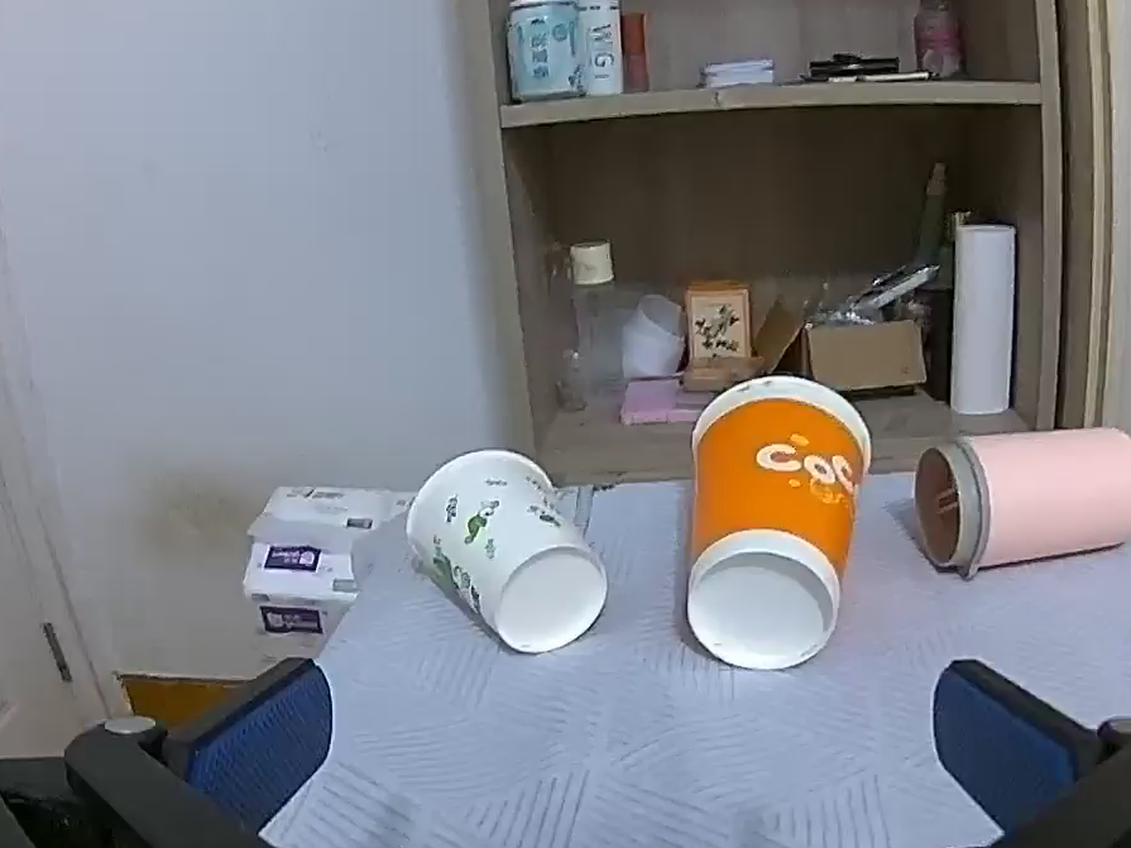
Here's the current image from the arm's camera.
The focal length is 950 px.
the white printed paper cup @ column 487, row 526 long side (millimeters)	100
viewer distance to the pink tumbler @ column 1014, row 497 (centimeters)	41
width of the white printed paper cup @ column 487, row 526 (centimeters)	6
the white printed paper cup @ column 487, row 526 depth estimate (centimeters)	40
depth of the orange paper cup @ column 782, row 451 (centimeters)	41
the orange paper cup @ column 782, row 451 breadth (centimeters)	7
